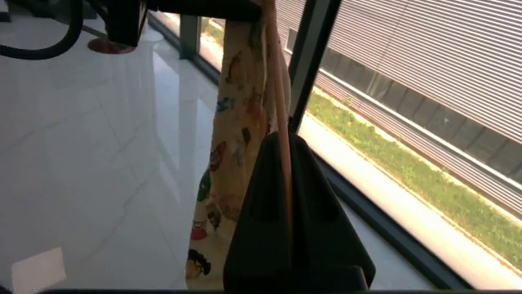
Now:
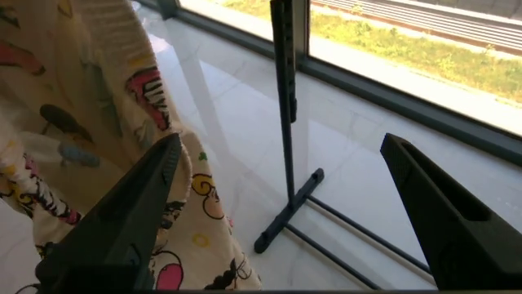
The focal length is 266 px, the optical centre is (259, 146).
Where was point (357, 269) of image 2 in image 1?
out of view
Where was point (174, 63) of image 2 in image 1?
[178, 101]
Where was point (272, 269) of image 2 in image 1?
out of view
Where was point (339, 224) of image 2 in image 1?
out of view
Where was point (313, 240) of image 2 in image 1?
out of view
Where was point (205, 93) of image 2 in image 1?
[198, 139]
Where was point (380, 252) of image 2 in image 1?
out of view
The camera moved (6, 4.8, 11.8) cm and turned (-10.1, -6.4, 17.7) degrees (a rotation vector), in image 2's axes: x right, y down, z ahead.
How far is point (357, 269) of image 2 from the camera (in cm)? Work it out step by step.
Same point in image 1: out of view, so can't triangulate
Depth ~ 70.5 cm
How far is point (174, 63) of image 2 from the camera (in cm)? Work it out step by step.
Same point in image 1: (178, 101)
Lens distortion: small
Without the rotation = (178, 101) rotated by (10.1, 6.4, -17.7) degrees = (190, 77)
Parallax in x = 190 - 174 = 16 px
Pixels from centre = 190 - 259 = -69 px
Depth = (focal length * move right - pixels from centre * move ahead) / parallax = (266 * 6 - (-69) * 11.8) / 16 = (1596 - (-814.2)) / 16 = 2410.2 / 16 = 150.6 cm
